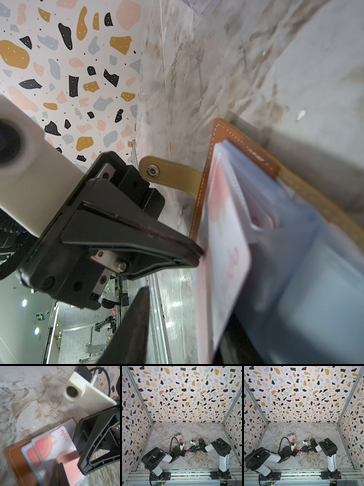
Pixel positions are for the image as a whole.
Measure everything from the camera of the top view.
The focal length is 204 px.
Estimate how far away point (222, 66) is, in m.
0.125
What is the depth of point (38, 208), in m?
0.129
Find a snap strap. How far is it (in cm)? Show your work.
Location: (169, 175)
Opposite edges: (165, 186), (175, 162)
Apparent size = sqrt((175 - 165)**2 + (186 - 162)**2) = 26 px
Physical size ~ 1.9 cm
Depth = focal length * physical size / apparent size = 204 * 1.9 / 26 = 14.9 cm
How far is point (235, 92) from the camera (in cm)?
11.1
